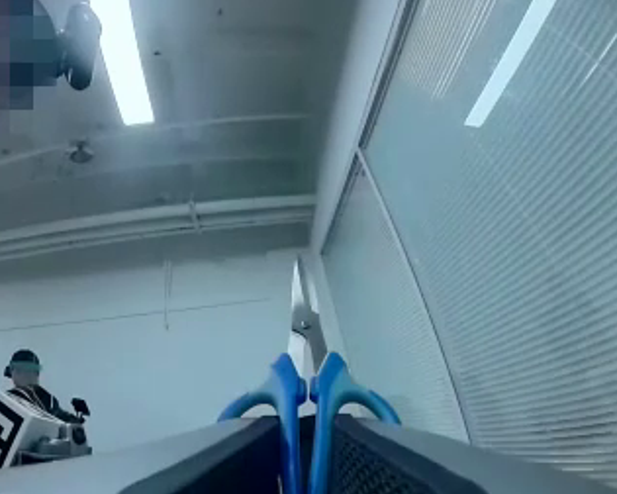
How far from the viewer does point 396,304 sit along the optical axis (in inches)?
53.20

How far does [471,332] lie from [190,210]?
2030 millimetres

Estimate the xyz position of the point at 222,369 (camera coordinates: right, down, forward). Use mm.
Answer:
(-671, 944, 2123)

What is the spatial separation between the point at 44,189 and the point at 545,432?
3.876m

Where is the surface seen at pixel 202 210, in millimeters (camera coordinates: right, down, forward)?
(-818, -289, 2223)

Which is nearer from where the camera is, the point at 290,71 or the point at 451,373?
the point at 451,373

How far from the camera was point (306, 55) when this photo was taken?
226.9cm

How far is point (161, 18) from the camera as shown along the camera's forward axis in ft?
5.820

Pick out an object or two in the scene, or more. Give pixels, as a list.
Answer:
- scissors (308, 410)

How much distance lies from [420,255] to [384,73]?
824 millimetres

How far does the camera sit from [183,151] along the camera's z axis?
251.3 cm

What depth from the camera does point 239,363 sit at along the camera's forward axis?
216.6 cm

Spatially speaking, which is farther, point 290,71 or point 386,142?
point 290,71

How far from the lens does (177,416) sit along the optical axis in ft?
6.136

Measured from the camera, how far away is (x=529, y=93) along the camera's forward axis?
59.5 cm

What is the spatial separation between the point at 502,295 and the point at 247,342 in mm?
1952

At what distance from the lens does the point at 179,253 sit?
104.52 inches

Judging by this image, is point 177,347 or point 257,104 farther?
point 257,104
